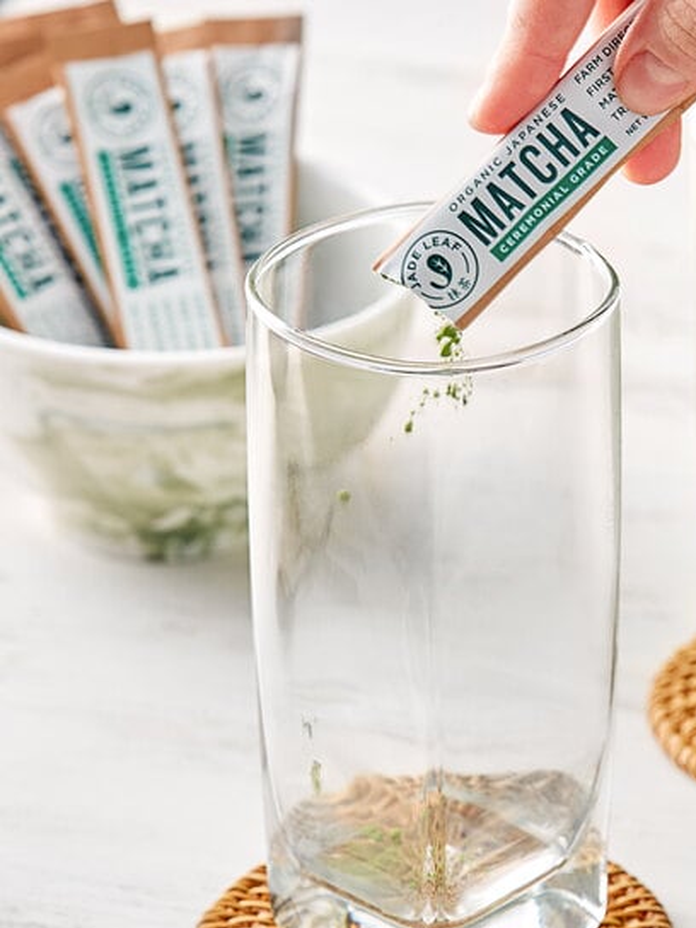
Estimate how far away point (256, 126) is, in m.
0.965
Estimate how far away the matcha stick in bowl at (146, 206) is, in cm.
94.1
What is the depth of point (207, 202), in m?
0.954
